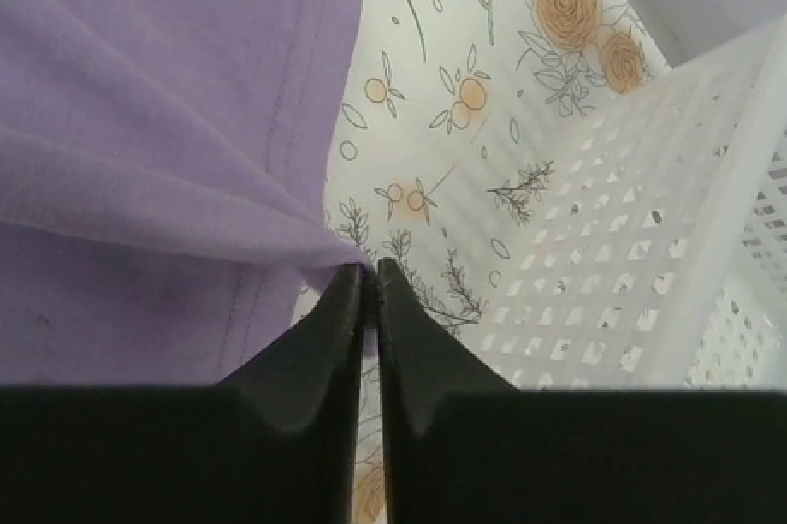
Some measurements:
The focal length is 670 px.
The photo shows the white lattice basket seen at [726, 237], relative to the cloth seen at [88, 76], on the right.
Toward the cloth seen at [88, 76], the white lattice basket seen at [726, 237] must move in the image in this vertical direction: up.
